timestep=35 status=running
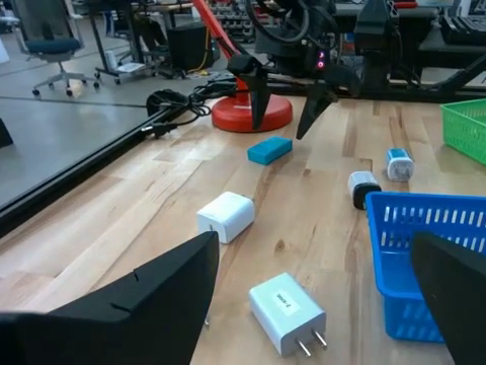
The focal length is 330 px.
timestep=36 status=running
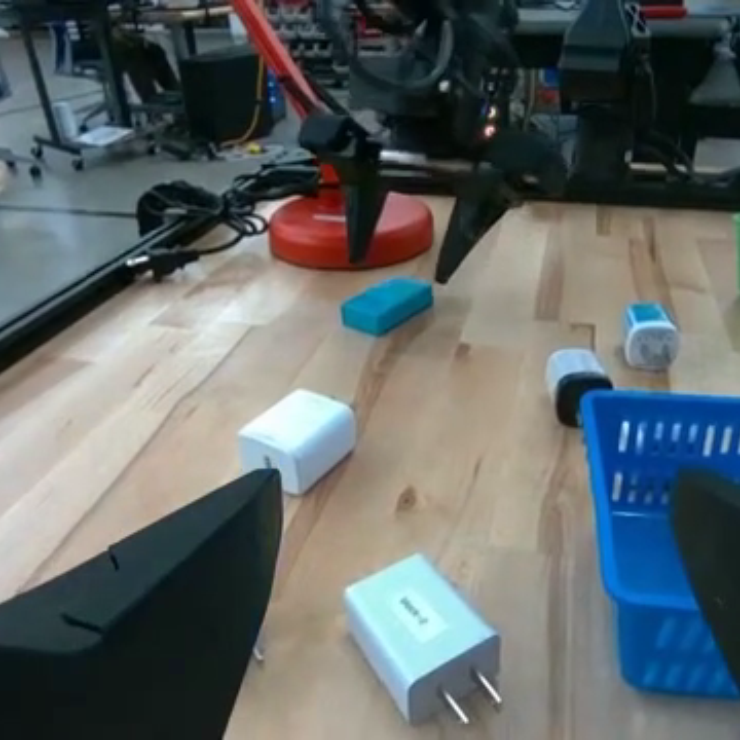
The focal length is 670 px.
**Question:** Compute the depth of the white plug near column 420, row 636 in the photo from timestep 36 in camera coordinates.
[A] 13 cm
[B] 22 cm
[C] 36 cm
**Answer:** [B]

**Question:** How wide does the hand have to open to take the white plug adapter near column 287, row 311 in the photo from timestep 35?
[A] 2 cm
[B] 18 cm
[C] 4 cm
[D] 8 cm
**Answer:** [C]

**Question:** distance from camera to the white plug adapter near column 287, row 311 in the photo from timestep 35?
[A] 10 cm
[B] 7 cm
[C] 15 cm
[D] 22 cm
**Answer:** [D]

